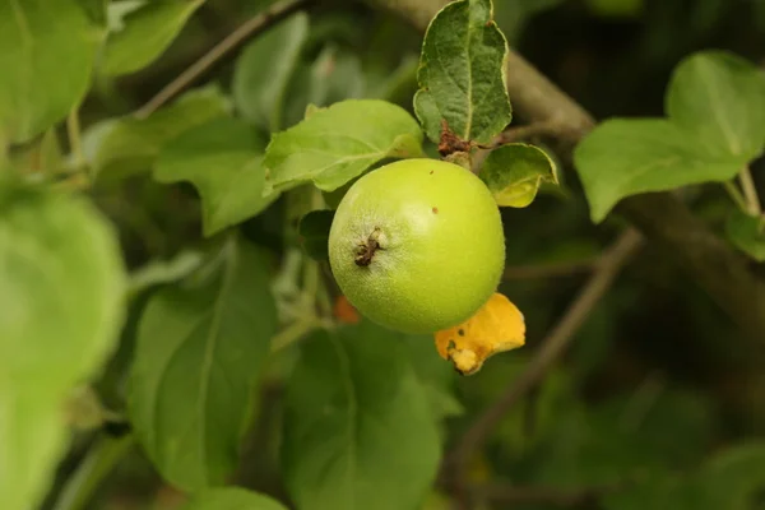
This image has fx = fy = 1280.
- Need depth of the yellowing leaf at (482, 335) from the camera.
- 30.0cm
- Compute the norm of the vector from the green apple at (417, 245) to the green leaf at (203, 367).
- 11.2cm
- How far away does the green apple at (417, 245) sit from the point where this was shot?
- 27.3cm
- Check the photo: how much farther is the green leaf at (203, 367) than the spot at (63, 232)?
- 13.4cm
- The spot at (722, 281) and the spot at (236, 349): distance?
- 15.4cm
